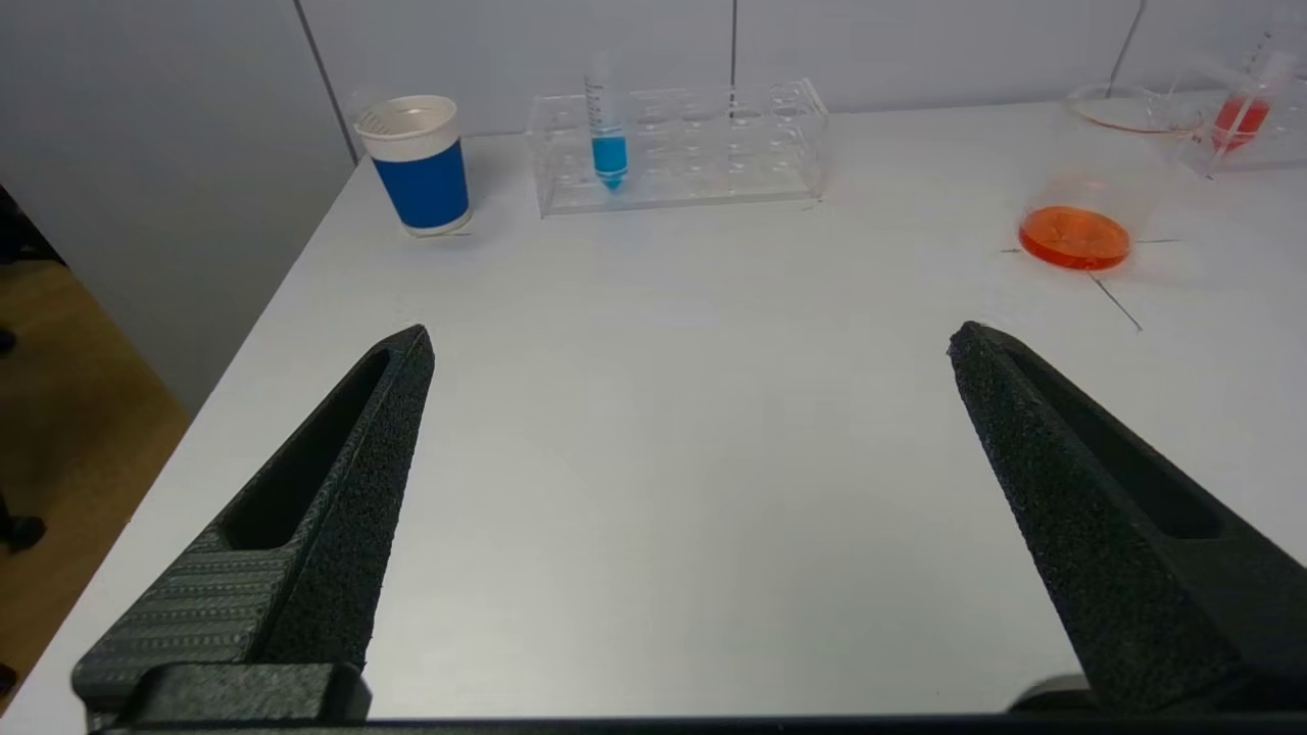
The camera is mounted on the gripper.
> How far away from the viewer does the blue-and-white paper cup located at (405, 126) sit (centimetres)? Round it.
54 centimetres.
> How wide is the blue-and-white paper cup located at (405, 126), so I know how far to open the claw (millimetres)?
66 millimetres.
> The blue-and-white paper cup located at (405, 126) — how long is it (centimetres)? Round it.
12 centimetres.
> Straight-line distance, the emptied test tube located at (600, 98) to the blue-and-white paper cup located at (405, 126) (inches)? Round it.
6 inches.
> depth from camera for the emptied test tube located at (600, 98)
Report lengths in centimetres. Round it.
54 centimetres.
